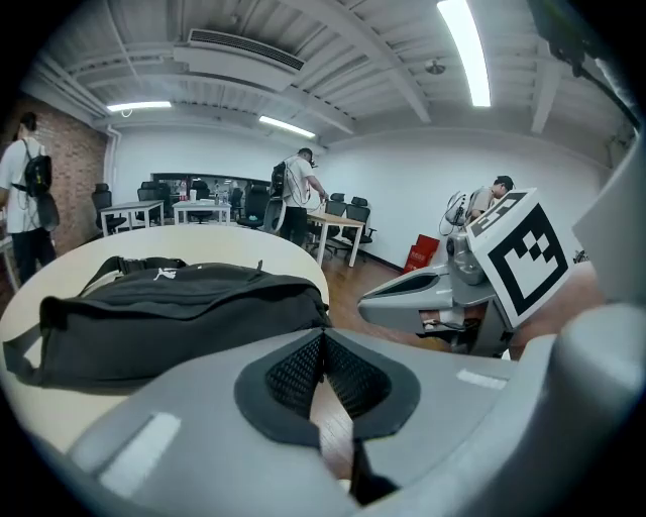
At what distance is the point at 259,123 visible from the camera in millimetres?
2760

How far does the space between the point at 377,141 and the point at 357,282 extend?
9.532 ft

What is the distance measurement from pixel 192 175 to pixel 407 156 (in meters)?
4.83

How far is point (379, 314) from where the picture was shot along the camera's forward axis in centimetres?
13.9

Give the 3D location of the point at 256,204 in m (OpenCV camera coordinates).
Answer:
(-1.397, -1.077, 2.984)

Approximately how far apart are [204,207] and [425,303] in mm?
2375

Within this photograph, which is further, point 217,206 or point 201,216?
point 201,216

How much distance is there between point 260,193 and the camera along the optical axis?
118.36 inches

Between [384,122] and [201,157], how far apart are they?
13.921 feet

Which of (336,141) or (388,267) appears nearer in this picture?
(388,267)

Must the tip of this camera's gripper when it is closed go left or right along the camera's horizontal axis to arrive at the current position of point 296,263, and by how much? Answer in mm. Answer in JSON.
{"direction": "left", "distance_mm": 87}

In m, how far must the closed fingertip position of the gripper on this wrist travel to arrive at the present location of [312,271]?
0.30

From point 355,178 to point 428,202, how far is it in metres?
1.72

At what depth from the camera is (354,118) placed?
271.6cm

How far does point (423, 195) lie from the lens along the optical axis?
2.20 m

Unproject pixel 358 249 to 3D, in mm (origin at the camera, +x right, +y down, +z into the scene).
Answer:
(796, -122, 3338)

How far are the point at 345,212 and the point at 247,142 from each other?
10.551 feet

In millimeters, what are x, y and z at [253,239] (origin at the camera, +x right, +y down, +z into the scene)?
(-282, -64, 589)

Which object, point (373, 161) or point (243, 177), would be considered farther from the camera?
point (243, 177)

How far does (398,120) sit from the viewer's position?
7.059ft

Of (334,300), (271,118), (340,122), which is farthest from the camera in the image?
(340,122)

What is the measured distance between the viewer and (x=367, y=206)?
10.130 ft

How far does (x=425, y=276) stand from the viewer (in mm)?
145

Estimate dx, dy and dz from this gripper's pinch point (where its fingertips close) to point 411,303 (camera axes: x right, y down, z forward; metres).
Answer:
(0.069, -0.011, 0.009)

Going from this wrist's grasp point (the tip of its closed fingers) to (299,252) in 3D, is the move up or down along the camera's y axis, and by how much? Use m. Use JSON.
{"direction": "up", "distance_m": 0.062}

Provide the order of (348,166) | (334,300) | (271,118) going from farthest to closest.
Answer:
(348,166)
(271,118)
(334,300)

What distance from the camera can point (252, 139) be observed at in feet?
10.67
